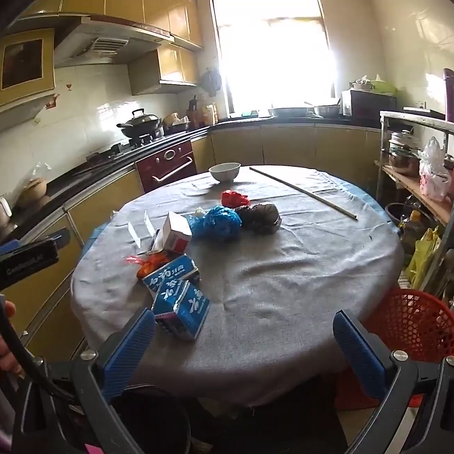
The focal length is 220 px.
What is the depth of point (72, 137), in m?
0.918
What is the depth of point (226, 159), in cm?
172.1
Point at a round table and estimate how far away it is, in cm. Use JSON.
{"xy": [291, 279], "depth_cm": 34.0}
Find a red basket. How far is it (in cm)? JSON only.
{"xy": [414, 325], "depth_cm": 32.7}
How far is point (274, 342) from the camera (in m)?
0.253
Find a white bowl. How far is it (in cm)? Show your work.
Pixel: (225, 172)
Endpoints: (210, 172), (239, 172)
Size in the image = 239 - 210 = 29 px
Actual size: about 10.3 cm
Distance = focal length * actual size / size in the image = 220 * 10.3 / 29 = 78.1 cm
